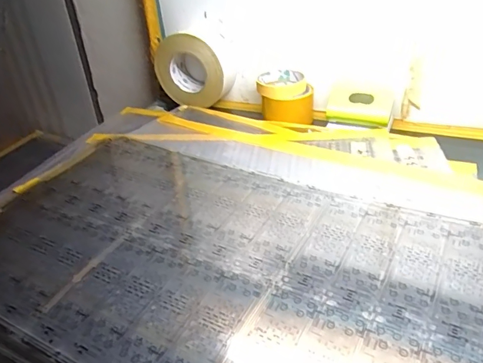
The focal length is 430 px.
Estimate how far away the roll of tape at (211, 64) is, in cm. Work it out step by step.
Edges: (154, 69), (236, 69)
Actual span ≈ 15.3 cm
Span in pixels = 236 − 154 = 82 px
Distance = focal length × actual span / span in pixels = 430 × 15.3 / 82 = 80.2 cm
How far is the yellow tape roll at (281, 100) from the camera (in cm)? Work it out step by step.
Edges: (256, 89), (313, 89)
Actual span ≈ 10.0 cm
Span in pixels = 313 − 256 = 57 px
Distance = focal length × actual span / span in pixels = 430 × 10.0 / 57 = 75.4 cm
